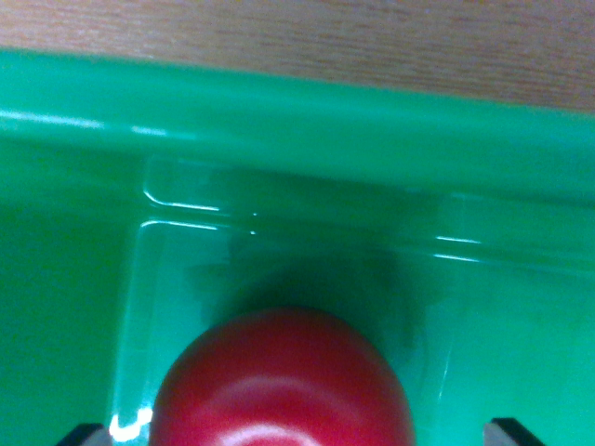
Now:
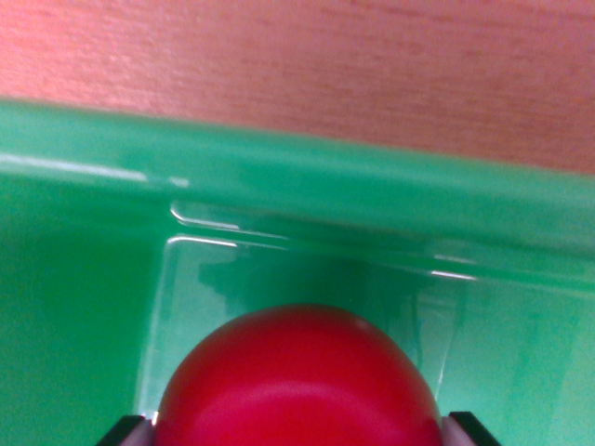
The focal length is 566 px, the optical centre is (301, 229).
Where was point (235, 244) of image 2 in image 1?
[215, 228]
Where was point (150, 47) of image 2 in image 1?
[119, 19]
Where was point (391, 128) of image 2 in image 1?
hidden
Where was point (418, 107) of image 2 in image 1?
[406, 78]
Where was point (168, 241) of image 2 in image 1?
[142, 225]
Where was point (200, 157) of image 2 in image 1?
[131, 94]
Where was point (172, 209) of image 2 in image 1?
[144, 190]
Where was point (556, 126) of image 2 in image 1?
[553, 96]
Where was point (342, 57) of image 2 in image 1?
[324, 25]
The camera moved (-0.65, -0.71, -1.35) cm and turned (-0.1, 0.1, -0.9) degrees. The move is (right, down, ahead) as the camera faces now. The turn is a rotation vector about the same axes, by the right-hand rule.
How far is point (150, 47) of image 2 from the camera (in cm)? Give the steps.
Same point in image 1: (119, 19)
Lens distortion: small
Without the rotation = (119, 19) rotated by (0.1, -0.1, 0.9) degrees = (121, 15)
Parallax in y = 15 − 47 = -32 px
Pixels from centre = 15 − 229 = -214 px
Depth = (focal length × move down − pixels from centre × move ahead) / parallax = (566 × (-0.71) − (-214) × (-1.35)) / (-32) = (-401.86 − 288.9) / (-32) = -690.76 / (-32) = 21.6 cm
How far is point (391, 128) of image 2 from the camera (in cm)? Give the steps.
Same point in image 1: hidden, so can't triangulate
Estimated depth ≈ 21.5 cm
